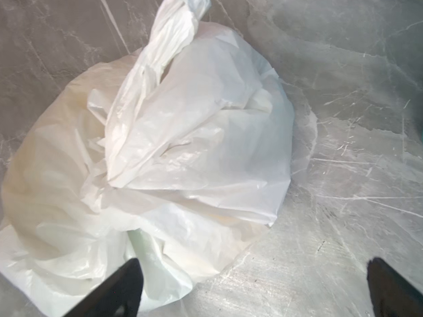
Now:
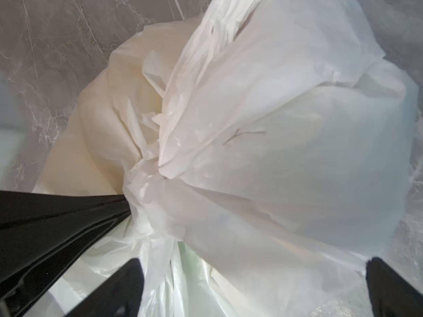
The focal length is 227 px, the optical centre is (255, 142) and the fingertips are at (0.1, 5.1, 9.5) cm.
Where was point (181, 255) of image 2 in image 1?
[133, 244]
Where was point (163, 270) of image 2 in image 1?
[120, 259]
